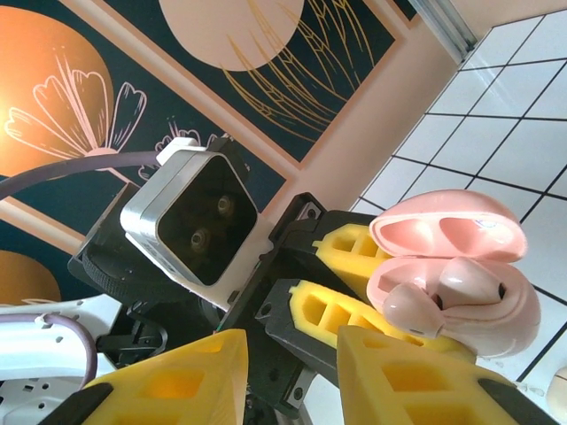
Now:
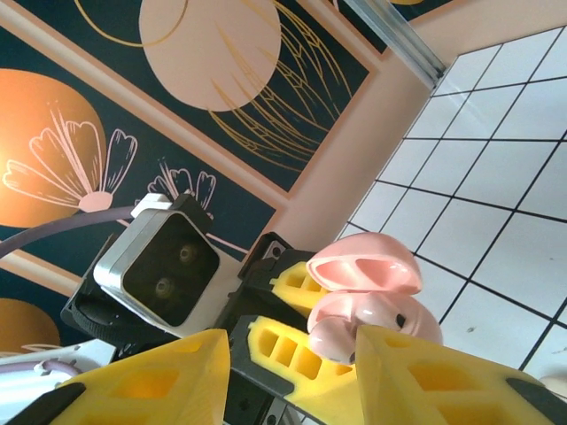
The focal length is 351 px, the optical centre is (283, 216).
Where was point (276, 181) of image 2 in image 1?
[289, 150]
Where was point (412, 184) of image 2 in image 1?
[432, 161]
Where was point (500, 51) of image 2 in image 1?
[540, 24]
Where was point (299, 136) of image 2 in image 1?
[316, 104]
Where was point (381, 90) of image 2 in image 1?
[405, 61]
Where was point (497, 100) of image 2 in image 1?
[533, 77]
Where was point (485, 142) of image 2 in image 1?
[516, 121]
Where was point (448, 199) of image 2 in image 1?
[471, 179]
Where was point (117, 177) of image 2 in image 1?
[124, 133]
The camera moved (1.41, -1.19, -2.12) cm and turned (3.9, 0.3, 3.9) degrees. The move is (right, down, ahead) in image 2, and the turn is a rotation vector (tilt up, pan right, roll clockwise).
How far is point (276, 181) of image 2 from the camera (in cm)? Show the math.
In image 1: (289, 150)
Lens distortion: small
Corrected for the turn = (289, 150) rotated by (-3.9, -0.3, -3.9) degrees = (283, 174)
Shift in x = 283 − 276 = 7 px, too small to triangulate
Depth ≈ 72.1 cm
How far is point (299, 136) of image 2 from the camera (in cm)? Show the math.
In image 1: (316, 104)
Lens distortion: small
Corrected for the turn = (316, 104) rotated by (-3.9, -0.3, -3.9) degrees = (307, 128)
Shift in x = 307 − 299 = 8 px, too small to triangulate
Depth ≈ 71.7 cm
